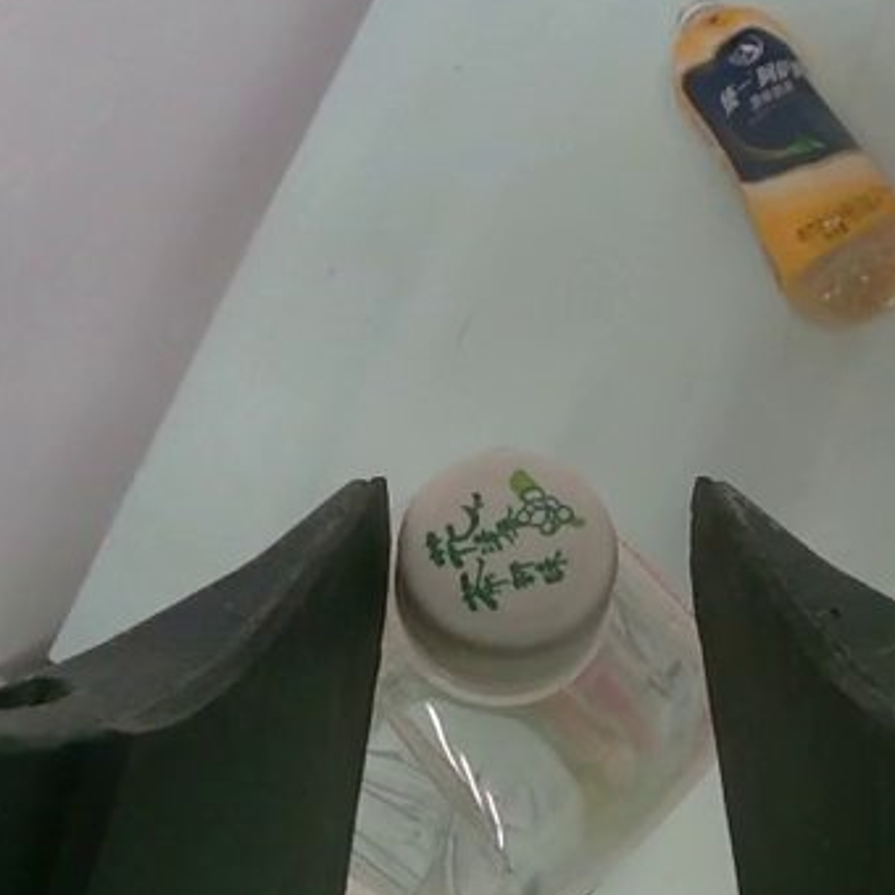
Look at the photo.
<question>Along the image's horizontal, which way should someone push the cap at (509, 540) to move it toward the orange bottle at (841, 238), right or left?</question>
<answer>right</answer>
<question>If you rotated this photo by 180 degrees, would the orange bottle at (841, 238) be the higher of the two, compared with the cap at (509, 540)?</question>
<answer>no</answer>
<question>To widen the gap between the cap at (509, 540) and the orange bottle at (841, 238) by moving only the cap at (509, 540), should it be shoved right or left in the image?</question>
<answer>left</answer>
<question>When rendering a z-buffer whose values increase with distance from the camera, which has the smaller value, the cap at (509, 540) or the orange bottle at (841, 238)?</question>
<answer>the cap</answer>
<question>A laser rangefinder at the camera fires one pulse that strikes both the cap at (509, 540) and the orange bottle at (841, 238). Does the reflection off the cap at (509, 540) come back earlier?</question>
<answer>yes</answer>
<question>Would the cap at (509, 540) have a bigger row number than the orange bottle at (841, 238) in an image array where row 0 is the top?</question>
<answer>yes</answer>
